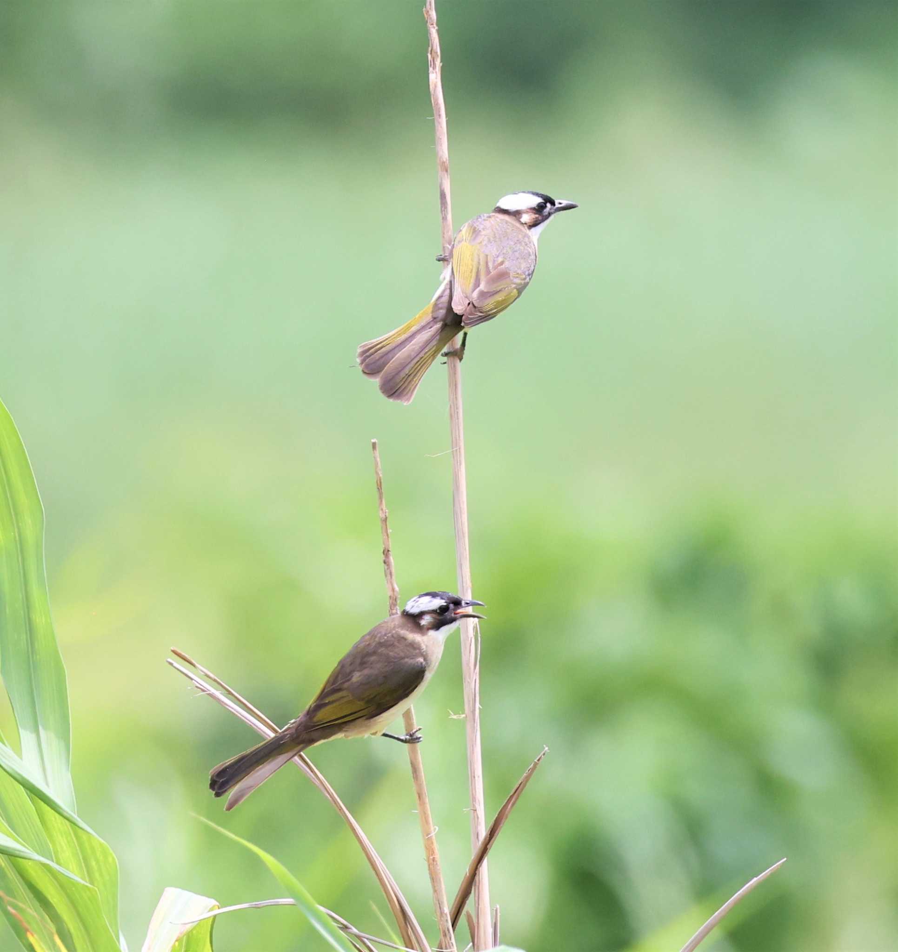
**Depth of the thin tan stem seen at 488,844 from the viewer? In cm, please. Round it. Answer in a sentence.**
Looking through the camera, the thin tan stem seen at 488,844 is about 86cm away.

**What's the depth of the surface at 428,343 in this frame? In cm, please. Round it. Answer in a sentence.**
The distance from the camera to the surface at 428,343 is 109cm.

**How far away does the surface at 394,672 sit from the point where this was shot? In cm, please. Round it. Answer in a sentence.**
The distance from the camera to the surface at 394,672 is 104cm.

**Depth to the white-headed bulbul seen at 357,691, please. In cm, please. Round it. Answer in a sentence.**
The image puts the white-headed bulbul seen at 357,691 at a depth of 103cm.

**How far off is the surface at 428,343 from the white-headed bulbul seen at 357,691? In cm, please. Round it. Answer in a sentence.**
In the real scene, the white-headed bulbul seen at 357,691 and the surface at 428,343 are separated by 22cm, point to point.

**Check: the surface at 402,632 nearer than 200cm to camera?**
Yes

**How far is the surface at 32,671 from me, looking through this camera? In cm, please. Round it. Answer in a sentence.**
The camera's distance to the surface at 32,671 comes out to 88cm.

